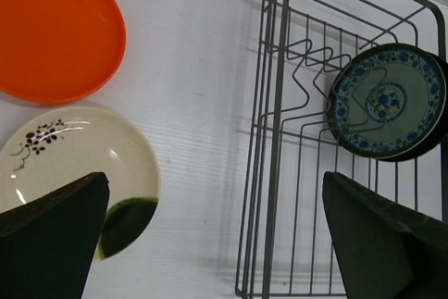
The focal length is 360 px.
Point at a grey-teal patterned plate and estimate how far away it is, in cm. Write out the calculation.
Location: (387, 97)
Opposite edges: (359, 155), (413, 46)
Span in the image = √((413 − 359)² + (155 − 46)²) = 122 px
Actual span ≈ 14.8 cm
Depth = focal length × actual span / span in the image = 360 × 14.8 / 122 = 43.7 cm
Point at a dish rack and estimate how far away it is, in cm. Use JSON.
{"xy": [329, 9], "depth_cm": 54.3}
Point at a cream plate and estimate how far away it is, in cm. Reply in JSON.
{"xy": [68, 143], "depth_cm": 35.6}
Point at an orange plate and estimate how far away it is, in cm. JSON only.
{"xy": [40, 28], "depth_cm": 35.9}
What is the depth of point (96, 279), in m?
0.353
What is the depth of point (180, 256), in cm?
39.2
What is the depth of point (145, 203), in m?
0.377
